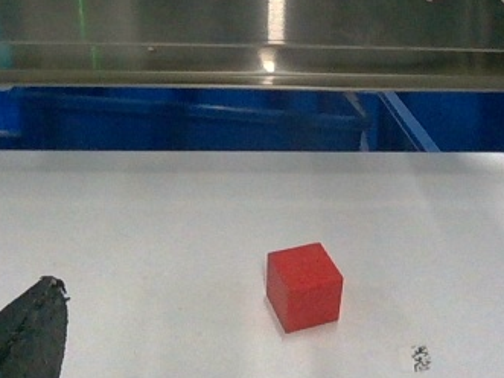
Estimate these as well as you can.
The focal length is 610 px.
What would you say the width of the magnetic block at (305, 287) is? 5.1 cm
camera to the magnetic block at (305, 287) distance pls 35.2 cm
